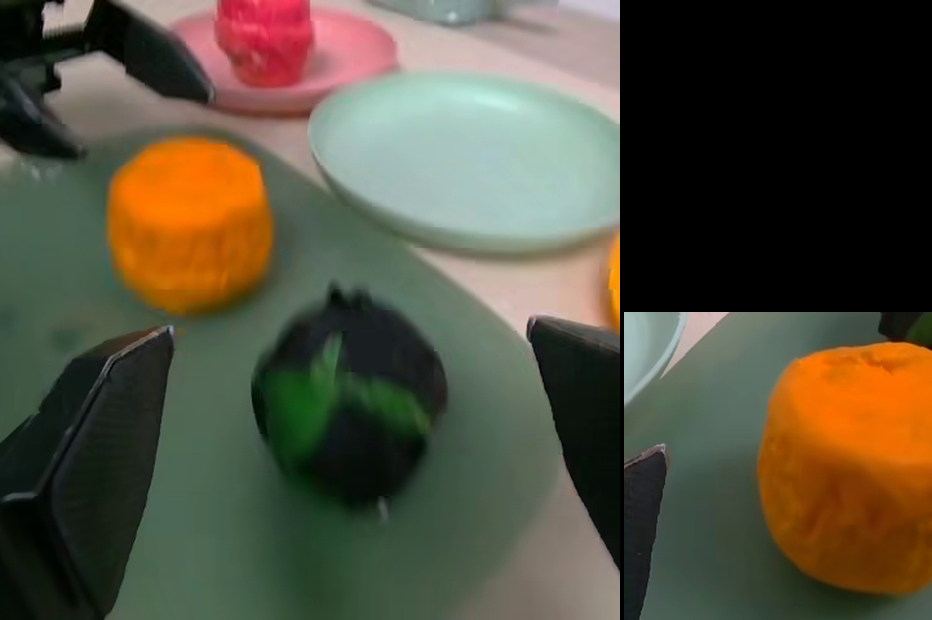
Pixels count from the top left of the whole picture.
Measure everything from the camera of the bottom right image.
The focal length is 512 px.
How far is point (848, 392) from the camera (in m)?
0.13
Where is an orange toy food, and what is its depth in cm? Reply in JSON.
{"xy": [877, 466], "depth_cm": 11.2}
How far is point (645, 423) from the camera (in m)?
0.19
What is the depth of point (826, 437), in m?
0.12
